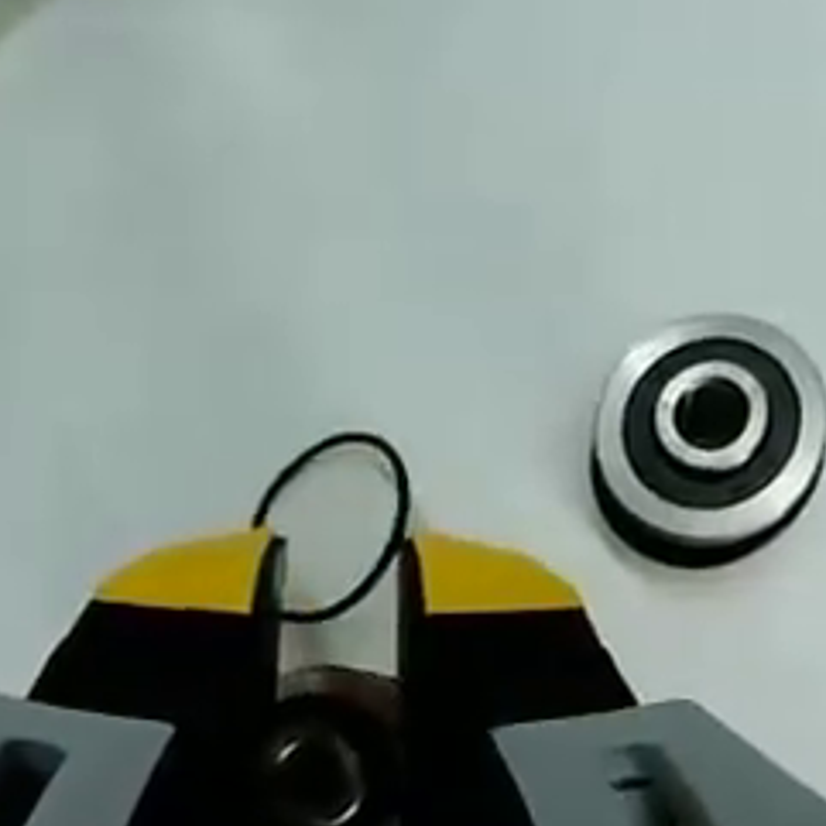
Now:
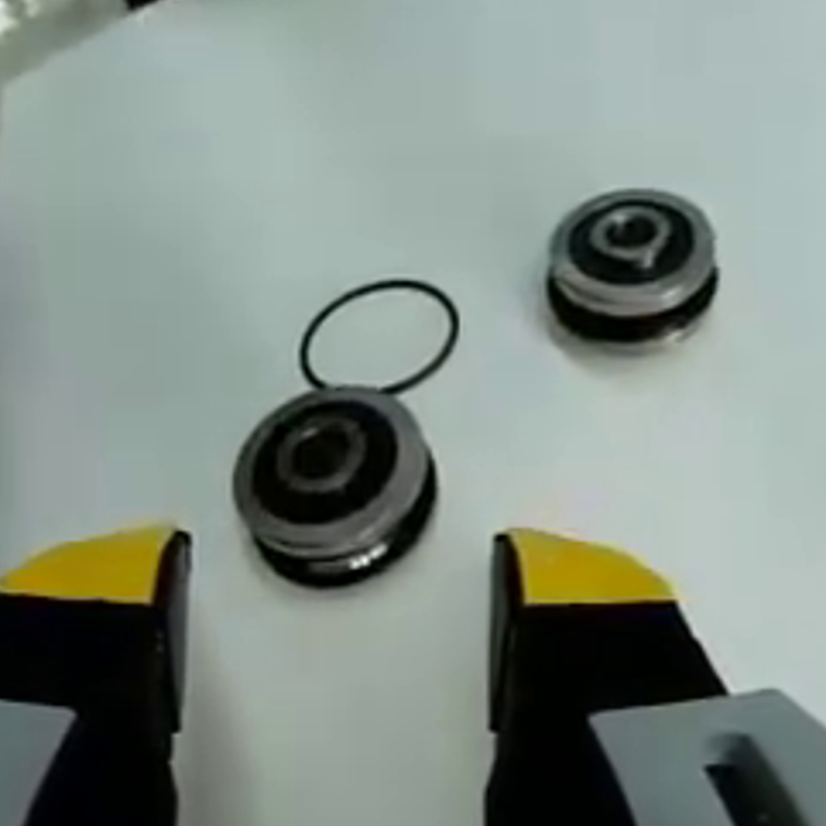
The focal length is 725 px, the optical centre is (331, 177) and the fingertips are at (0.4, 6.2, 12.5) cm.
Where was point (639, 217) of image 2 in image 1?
[715, 381]
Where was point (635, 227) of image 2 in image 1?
[711, 398]
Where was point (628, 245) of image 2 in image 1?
[700, 433]
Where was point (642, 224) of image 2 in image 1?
[720, 394]
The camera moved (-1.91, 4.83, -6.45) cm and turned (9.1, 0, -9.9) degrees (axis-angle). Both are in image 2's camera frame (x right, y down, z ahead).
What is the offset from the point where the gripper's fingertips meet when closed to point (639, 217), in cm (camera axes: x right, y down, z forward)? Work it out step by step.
Same point in image 1: (715, 381)
Lens distortion: noticeable, but triangulation still works here
Without the rotation = (715, 381) rotated by (-9.1, 0, 9.9) degrees = (687, 581)
Shift in y = 581 − 217 = 364 px
Pixels from centre = 581 − 177 = 404 px
Depth = (focal length × move down − pixels from centre × move ahead) ÷ shift = (725 × 4.83 − 404 × (-6.45)) ÷ 364 = (3501.75 − (-2605.8)) ÷ 364 = 6107.55 ÷ 364 = 16.8 cm
Right of the camera ≈ 7.6 cm
Down from the camera ≈ 1.0 cm
From the fingertips = (right, down, depth) − fingertips = (7.6, 1.0, 16.8) − (0.4, 6.2, 12.5) = (7.2, -5.2, 4.3) cm
Is that point where the fingertips would close? no
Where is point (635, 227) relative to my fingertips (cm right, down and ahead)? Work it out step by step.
Same point in image 1: (711, 398)
Lens distortion: noticeable, but triangulation still works here
Without the rotation = (711, 398) rotated by (-9.1, 0, 9.9) degrees = (681, 600)
Shift in y = 600 − 227 = 373 px
Pixels from centre = 600 − 177 = 423 px
Depth = (focal length × move down − pixels from centre × move ahead) ÷ shift = (725 × 4.83 − 423 × (-6.45)) ÷ 373 = (3501.75 − (-2728.35)) ÷ 373 = 6230.1 ÷ 373 = 16.7 cm
Right of the camera ≈ 7.5 cm
Down from the camera ≈ 1.2 cm
From the fingertips = (right, down, depth) − fingertips = (7.5, 1.2, 16.7) − (0.4, 6.2, 12.5) = (7.1, -5.0, 4.2) cm
Is that point where the fingertips would close? no
